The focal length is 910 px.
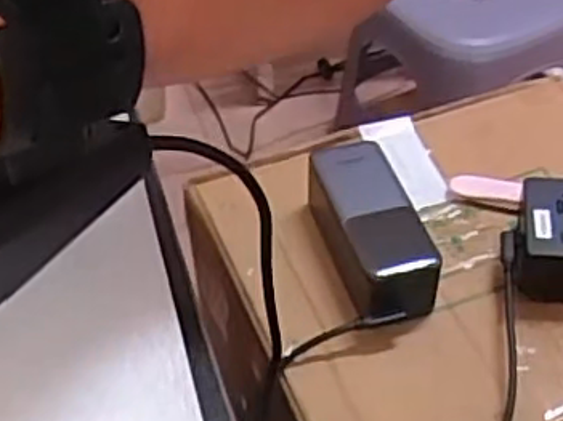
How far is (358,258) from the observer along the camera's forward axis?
0.60 m

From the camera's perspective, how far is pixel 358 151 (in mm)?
650

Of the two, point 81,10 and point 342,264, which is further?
point 342,264

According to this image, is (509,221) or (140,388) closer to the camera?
(140,388)

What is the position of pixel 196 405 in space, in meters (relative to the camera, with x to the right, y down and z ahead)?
(-0.022, 0.052, 0.243)

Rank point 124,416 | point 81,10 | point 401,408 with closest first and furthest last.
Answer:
point 81,10 < point 124,416 < point 401,408

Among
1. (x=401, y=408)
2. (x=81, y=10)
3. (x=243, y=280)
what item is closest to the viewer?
(x=81, y=10)

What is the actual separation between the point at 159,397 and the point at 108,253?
0.177 ft

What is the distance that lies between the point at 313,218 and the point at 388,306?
0.11 m

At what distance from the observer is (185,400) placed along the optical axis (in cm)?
24.3

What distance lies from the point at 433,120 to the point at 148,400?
54.8 cm

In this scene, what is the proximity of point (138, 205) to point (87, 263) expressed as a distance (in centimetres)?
2.3

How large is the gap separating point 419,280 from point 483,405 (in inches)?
3.50

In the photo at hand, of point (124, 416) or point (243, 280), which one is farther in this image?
point (243, 280)

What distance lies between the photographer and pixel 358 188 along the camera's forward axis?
630 millimetres

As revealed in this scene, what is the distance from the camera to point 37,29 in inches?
7.58

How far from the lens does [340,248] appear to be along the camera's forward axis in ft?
2.04

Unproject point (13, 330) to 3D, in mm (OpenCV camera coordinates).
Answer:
(-73, 33, 259)

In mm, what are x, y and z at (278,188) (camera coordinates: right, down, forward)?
(-2, -17, 698)

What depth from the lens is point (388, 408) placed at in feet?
1.87

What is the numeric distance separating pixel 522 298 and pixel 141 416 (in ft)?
1.39

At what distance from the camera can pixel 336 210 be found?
2.046ft

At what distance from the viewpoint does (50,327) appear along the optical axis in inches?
10.18
